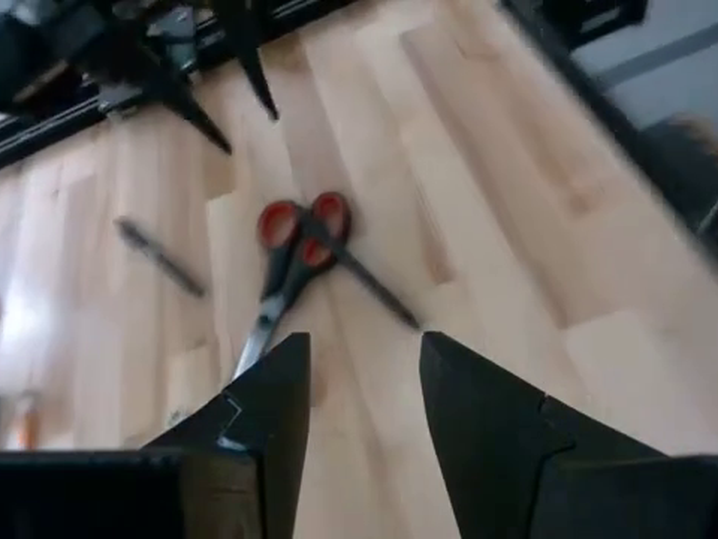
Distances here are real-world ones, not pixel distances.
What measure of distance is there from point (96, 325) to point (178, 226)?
0.365 feet

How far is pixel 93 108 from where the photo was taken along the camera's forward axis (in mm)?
553

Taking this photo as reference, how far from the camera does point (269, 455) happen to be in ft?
0.20

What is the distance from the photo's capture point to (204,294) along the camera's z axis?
0.39 m

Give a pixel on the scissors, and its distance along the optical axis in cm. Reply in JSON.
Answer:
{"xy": [293, 258], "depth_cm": 37.3}

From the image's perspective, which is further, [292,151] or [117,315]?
[292,151]

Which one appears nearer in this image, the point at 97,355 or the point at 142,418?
the point at 142,418

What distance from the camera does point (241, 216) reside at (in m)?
0.42

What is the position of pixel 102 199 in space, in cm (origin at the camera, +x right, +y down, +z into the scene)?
(-26.6, -7.2, 48.6)

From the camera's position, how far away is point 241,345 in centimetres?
35.5

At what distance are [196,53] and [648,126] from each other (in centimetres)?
44.7

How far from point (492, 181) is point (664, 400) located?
0.18 metres

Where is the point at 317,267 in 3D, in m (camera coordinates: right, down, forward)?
(-0.031, -0.002, 0.363)

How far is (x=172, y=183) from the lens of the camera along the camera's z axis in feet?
1.54

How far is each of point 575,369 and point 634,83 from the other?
237mm

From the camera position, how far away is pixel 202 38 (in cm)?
53.6

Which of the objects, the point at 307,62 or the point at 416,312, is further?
the point at 307,62

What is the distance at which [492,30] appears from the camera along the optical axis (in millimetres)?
455
